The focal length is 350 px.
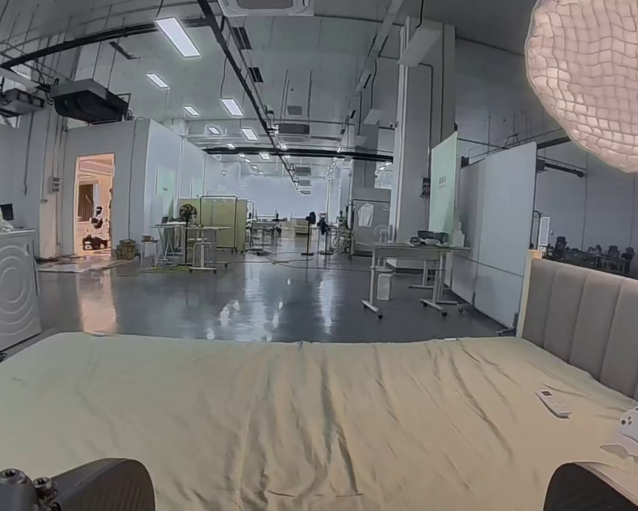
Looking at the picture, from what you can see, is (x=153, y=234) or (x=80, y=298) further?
(x=153, y=234)

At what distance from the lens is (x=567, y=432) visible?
61.0cm

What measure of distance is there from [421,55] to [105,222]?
264.11 inches

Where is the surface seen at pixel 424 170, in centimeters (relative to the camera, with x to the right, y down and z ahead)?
(191.1, -159.2, 613.3)

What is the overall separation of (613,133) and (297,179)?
22.224 feet

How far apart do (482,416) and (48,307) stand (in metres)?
4.375

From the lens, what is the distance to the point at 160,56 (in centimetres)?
619.8

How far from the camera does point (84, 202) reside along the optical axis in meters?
6.555

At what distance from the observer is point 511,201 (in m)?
3.012

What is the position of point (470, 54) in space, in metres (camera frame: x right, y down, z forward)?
(3.065, -4.363, 6.231)

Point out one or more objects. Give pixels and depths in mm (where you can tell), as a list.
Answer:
- round glowing netted lamp (631,64)
- wrinkled olive-tan bed sheet (303,444): 638 mm
- small white remote control (552,403): 750 mm

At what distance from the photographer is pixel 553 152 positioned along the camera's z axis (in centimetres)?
779.2

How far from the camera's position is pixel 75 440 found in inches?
21.84

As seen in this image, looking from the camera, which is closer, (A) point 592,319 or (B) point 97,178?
(A) point 592,319

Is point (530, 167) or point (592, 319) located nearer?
point (592, 319)

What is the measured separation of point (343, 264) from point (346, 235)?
83.6cm

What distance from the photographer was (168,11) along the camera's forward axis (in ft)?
13.796

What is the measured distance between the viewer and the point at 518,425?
67.4cm
